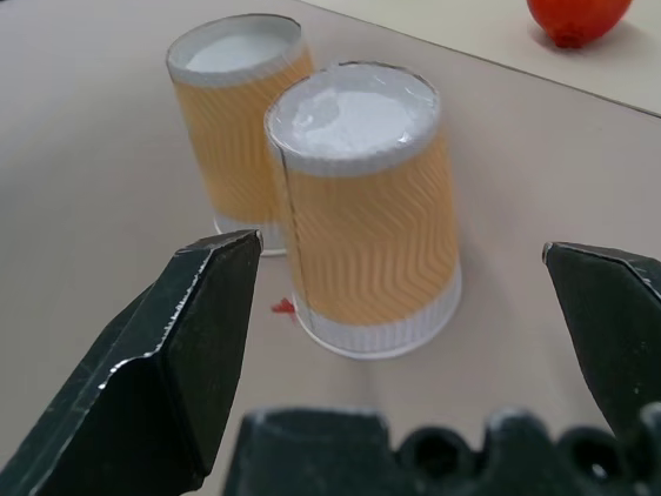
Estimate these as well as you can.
| true width of the cups | 59mm. |
| the cups estimated length | 110mm. |
